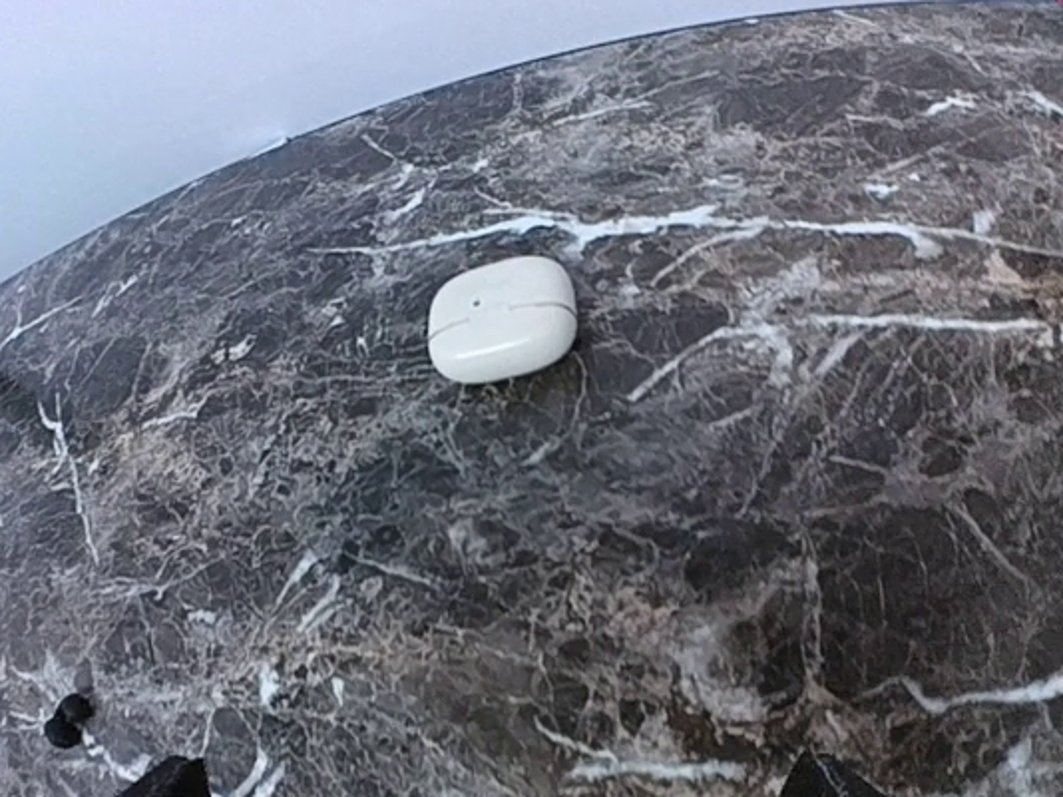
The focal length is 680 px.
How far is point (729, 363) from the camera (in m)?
0.21
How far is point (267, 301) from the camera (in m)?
0.32
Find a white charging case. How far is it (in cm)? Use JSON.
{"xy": [502, 319], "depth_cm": 22.5}
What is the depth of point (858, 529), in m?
0.17
